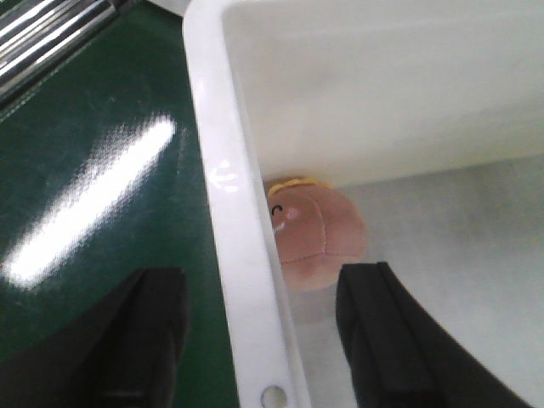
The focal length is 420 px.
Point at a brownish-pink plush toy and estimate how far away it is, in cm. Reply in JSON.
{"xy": [320, 231], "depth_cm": 28.3}
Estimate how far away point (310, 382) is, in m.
0.321
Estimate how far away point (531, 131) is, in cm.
33.6
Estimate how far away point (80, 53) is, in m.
0.419
